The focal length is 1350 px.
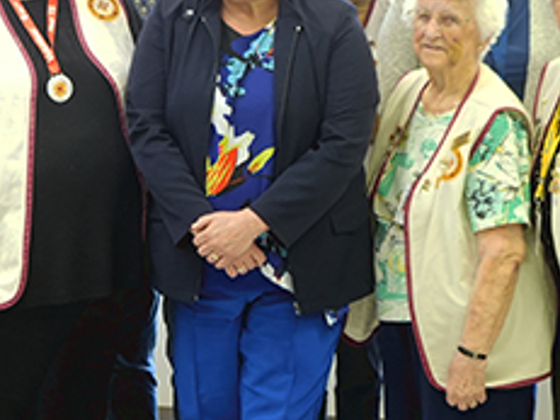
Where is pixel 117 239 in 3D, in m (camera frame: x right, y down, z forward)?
(-0.35, 0.06, 2.91)

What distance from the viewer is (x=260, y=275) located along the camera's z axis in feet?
9.05

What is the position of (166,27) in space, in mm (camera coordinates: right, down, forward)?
(-235, -375, 2781)

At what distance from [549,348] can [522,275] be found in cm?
17

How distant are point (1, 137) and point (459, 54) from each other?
0.96m

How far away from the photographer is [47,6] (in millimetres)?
2851

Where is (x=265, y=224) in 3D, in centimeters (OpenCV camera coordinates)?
(-3, 3, 266)

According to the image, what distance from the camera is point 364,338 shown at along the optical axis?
2936mm

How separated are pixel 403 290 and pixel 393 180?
23 cm

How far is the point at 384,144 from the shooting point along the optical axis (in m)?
2.94

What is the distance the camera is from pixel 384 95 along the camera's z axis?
123 inches

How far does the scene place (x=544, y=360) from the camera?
9.21ft

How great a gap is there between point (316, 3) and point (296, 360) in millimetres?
738

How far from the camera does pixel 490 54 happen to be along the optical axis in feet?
10.7

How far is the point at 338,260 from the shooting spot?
276 centimetres

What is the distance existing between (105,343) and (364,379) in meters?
0.85

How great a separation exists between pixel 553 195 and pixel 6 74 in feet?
3.77

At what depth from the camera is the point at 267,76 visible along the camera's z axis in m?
2.74
